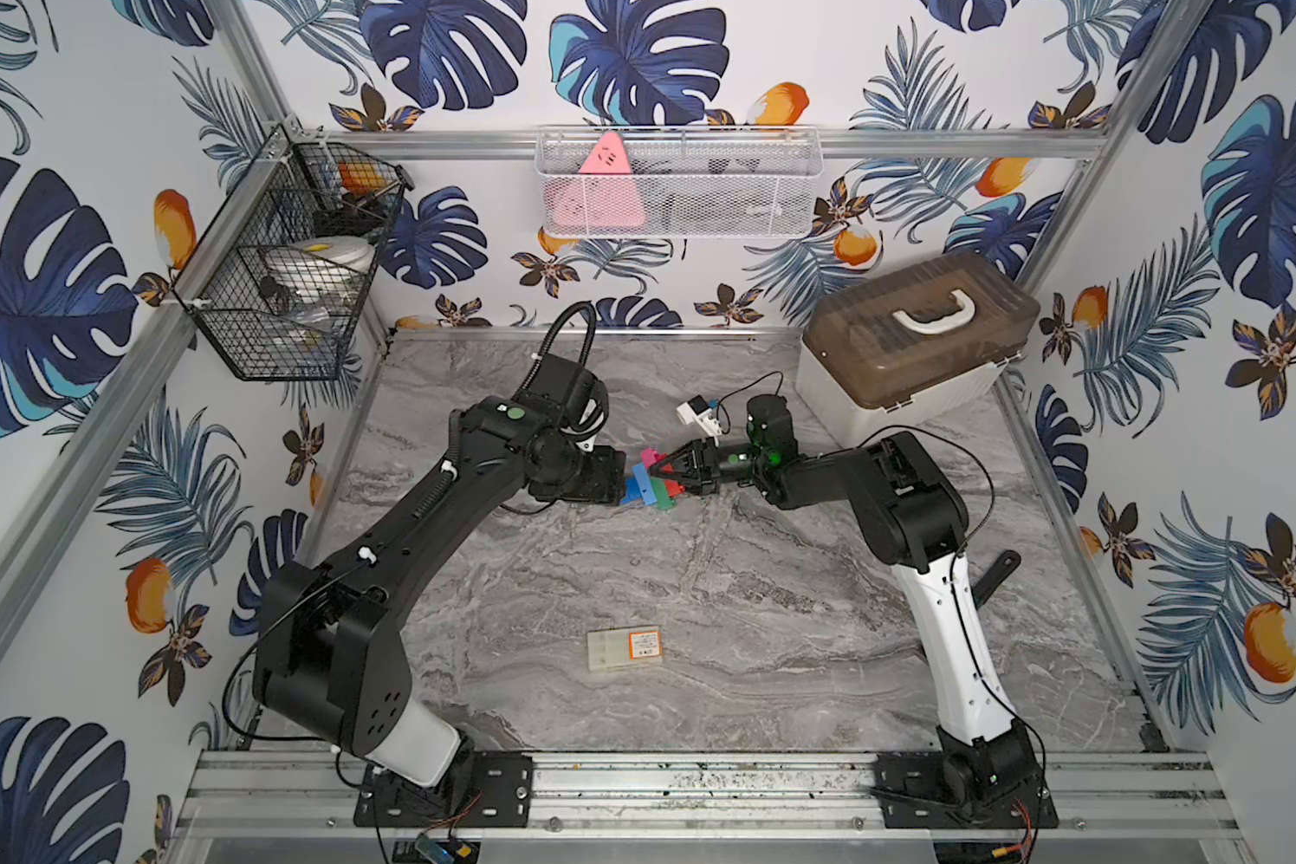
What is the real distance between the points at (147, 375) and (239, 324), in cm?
16.5
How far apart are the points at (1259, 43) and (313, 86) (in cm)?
116.9
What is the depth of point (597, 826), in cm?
75.0
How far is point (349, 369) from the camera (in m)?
1.18
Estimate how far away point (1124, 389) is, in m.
0.93
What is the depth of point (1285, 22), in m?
0.70
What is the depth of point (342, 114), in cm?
93.3
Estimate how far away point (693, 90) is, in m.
0.91
